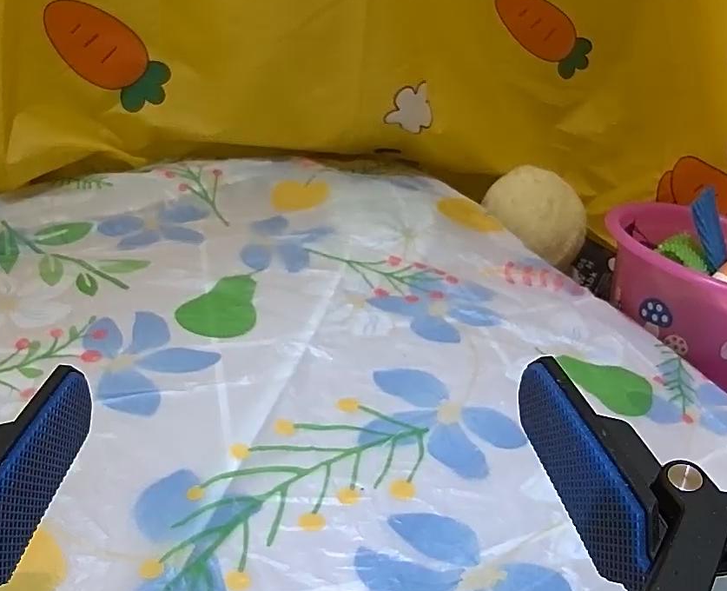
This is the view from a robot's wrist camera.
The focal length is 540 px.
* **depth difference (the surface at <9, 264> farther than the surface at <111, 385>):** 80 millimeters
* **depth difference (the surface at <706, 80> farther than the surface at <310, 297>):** 149 millimeters
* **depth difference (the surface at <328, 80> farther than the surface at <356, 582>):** 307 millimeters
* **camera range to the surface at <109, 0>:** 453 millimeters
